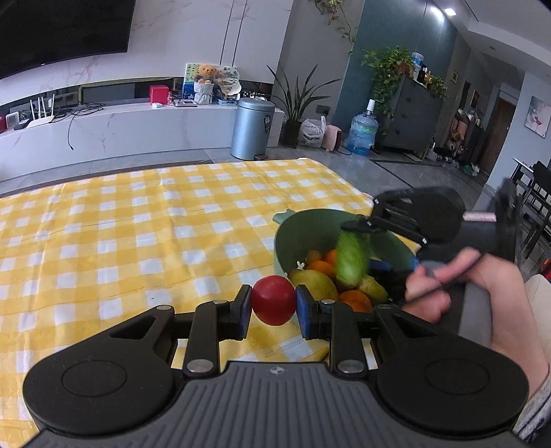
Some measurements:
- Estimate the true distance between the point at (412, 152) and the checked bench located at (121, 221). (Unit: inches)
- 146.0 inches.
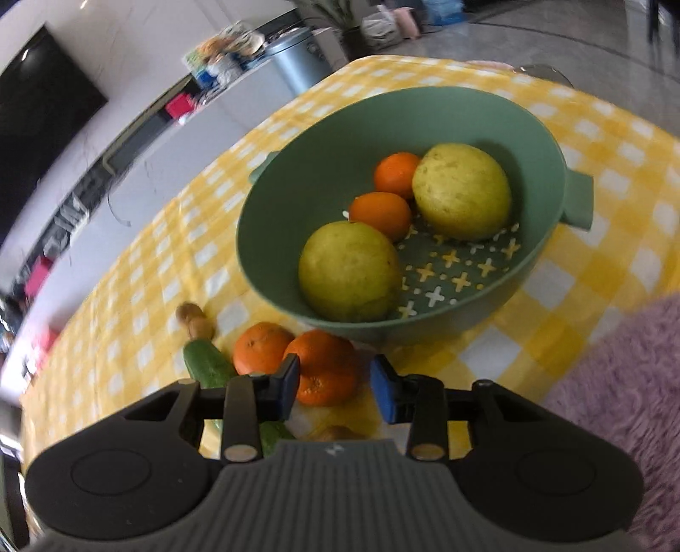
- Estimate the true distance between the point at (273, 410) and the green colander bowl located at (332, 170). (Unit: inches)
- 8.0 inches.
